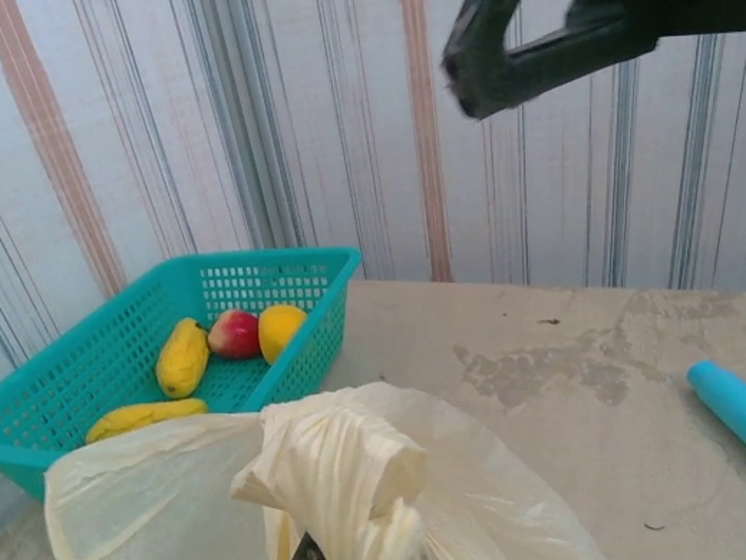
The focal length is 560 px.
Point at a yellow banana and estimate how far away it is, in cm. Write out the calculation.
Position in the image: (184, 355)
Endpoints: (162, 348), (204, 369)
Size in pixels = √((204 − 162)² + (369 − 348)²) = 47 px
Physical size ≈ 5.2 cm
Depth = focal length × physical size / size in pixels = 560 × 5.2 / 47 = 62.0 cm
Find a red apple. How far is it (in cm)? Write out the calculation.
Position in the image: (235, 330)
Endpoints: (234, 309), (234, 358)
Size in pixels = 358 − 309 = 49 px
Physical size ≈ 5.6 cm
Depth = focal length × physical size / size in pixels = 560 × 5.6 / 49 = 64.0 cm
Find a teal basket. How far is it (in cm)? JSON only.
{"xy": [35, 417], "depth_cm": 49.9}
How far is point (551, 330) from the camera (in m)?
0.59
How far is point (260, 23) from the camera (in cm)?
72.2
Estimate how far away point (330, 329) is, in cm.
56.7
